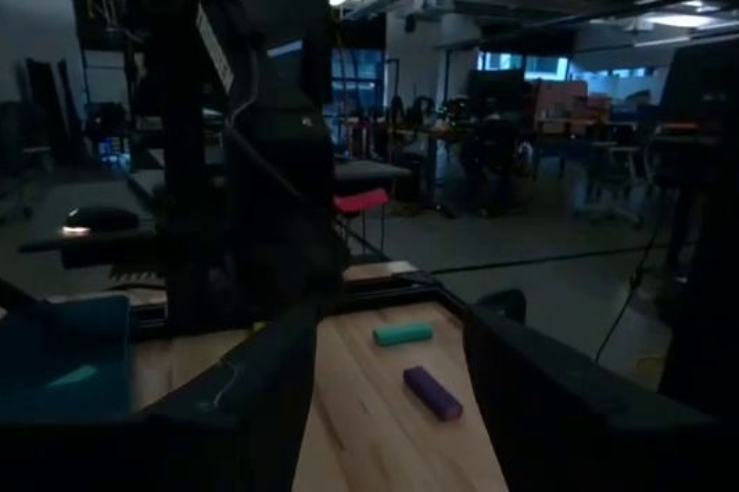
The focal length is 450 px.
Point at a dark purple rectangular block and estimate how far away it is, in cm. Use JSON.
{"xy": [433, 394], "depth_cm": 45.4}
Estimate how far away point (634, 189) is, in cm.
422.0
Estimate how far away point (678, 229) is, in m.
2.875
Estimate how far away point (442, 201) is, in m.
4.757
